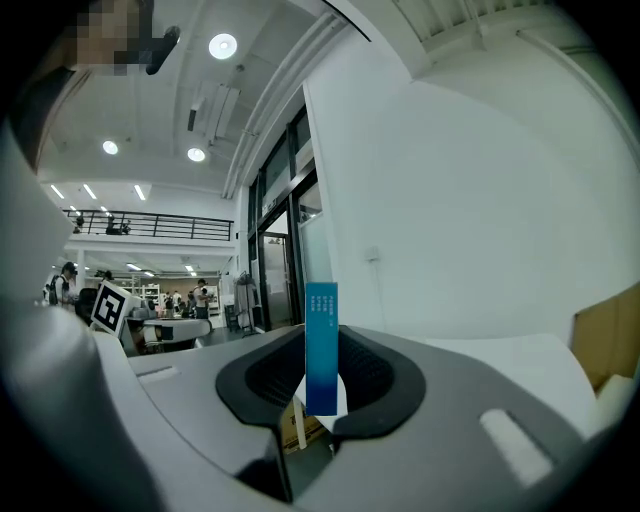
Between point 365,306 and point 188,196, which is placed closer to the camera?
point 365,306

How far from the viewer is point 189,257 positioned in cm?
489.0

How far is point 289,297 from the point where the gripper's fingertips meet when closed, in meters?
3.595

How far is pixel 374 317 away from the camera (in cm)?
91.8

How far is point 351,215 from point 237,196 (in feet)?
18.608

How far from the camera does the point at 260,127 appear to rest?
122.43 inches

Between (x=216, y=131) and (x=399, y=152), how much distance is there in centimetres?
505.8

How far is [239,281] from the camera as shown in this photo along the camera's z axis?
10.427 feet

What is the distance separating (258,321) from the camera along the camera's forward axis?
359.4 cm

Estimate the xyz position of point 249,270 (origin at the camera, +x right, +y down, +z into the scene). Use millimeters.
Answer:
(-2062, 538, 4271)

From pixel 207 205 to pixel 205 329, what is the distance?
6393 millimetres

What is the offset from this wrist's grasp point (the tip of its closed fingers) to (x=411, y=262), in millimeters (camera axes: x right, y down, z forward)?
(528, 2, 653)

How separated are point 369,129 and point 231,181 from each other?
556.0 cm

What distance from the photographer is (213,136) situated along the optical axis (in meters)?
3.243

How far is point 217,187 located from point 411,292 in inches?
271.23

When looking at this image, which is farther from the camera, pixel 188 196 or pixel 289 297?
pixel 188 196

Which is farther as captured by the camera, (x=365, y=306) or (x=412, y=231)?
(x=365, y=306)

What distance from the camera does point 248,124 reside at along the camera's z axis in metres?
2.919

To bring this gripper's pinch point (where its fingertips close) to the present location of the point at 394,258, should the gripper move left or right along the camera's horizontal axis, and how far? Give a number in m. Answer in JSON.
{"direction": "right", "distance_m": 0.464}

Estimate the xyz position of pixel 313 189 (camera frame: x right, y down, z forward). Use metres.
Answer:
(-0.071, -0.965, 2.193)

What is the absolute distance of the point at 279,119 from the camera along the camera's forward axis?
2.763m

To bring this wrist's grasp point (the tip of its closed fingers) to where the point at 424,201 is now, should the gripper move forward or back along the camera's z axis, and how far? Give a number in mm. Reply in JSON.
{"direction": "forward", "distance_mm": 597}

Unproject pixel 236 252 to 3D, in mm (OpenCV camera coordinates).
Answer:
(-2733, -5, 4676)

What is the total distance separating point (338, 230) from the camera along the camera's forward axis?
47.61 inches

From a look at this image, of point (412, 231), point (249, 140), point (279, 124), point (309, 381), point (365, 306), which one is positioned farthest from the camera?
point (249, 140)

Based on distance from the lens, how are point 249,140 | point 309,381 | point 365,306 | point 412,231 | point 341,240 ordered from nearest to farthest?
point 309,381
point 412,231
point 365,306
point 341,240
point 249,140

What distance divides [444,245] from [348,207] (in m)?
0.721
